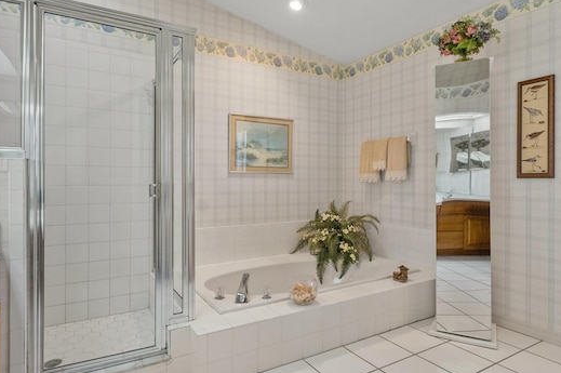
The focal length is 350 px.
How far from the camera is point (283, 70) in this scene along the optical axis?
3.47 m

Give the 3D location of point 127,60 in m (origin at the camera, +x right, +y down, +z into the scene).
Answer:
(-0.98, -0.81, 2.24)

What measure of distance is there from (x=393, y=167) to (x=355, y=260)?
0.92 metres

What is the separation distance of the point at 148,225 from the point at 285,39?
2333 millimetres

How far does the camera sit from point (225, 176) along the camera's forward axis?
317 cm

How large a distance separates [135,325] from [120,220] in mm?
676

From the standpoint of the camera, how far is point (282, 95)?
3.47 metres

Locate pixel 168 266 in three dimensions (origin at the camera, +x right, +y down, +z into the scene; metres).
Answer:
(-0.65, 0.46, 2.00)

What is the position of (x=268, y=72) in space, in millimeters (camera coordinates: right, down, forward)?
(-114, -1101, 3382)

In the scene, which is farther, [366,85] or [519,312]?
[366,85]

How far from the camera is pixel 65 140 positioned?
6.66ft

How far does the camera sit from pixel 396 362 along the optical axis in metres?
2.11

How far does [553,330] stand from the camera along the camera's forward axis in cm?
231

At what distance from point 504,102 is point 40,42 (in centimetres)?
293

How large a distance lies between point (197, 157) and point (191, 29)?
47.7 inches

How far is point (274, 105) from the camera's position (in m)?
3.41

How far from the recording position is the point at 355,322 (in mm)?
2374

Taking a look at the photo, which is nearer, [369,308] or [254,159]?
[369,308]

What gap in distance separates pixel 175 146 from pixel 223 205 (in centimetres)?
123

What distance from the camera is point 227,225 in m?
3.19

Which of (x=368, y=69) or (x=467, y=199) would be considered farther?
(x=368, y=69)
